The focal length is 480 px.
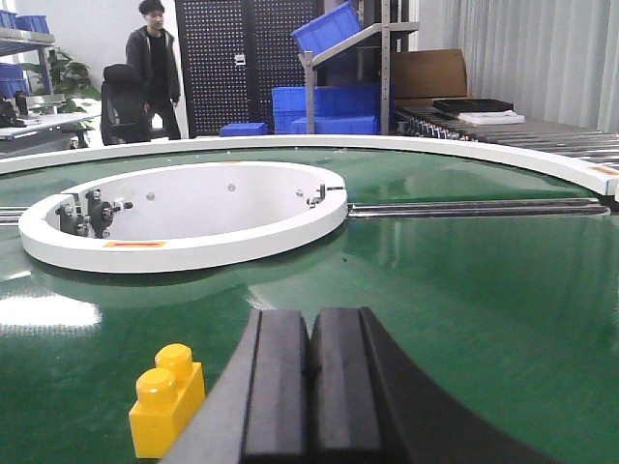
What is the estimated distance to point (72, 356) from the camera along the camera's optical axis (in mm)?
460

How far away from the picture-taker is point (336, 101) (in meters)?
3.006

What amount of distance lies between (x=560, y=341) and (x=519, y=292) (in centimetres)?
10.4

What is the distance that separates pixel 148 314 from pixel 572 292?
0.475 meters

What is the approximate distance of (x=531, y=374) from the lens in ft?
1.334

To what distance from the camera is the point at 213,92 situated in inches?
168.61

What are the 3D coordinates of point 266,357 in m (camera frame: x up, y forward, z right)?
(-0.028, 0.096, -0.009)

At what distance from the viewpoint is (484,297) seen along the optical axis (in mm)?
544

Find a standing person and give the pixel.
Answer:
(152,69)

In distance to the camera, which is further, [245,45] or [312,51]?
[245,45]

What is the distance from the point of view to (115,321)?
0.523 metres

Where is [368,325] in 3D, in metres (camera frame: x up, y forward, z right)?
(-0.024, 0.108, 0.013)

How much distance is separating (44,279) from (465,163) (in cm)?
101.8

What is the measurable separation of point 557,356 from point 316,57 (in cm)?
212.1

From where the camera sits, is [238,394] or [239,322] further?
[239,322]

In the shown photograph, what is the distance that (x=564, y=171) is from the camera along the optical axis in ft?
3.436

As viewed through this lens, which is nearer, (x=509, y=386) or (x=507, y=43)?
(x=509, y=386)

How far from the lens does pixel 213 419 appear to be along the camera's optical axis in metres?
0.080
